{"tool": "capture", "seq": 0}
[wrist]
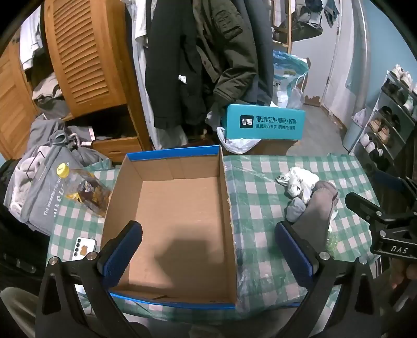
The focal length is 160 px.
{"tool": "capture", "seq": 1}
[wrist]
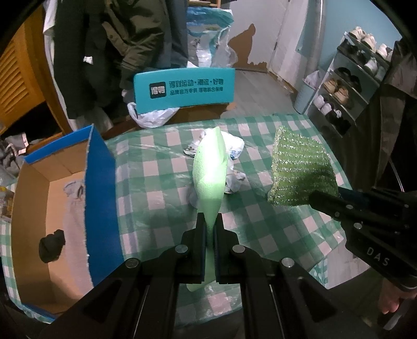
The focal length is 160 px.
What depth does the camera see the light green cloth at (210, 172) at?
119 millimeters
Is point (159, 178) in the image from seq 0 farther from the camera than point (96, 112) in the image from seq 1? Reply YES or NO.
NO
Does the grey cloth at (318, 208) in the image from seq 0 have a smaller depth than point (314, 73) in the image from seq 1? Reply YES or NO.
YES
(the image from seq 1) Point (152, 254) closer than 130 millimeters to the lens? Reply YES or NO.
NO
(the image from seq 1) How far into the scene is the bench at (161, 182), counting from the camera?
298 millimeters
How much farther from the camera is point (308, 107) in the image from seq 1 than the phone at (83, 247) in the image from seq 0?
713 millimeters
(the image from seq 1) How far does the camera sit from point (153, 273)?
63 millimeters
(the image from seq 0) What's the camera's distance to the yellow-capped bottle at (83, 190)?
268 millimeters
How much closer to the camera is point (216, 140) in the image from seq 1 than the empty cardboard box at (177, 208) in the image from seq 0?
237 millimeters
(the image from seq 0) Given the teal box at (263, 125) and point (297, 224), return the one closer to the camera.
point (297, 224)
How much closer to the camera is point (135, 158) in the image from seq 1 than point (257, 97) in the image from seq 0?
249 millimeters
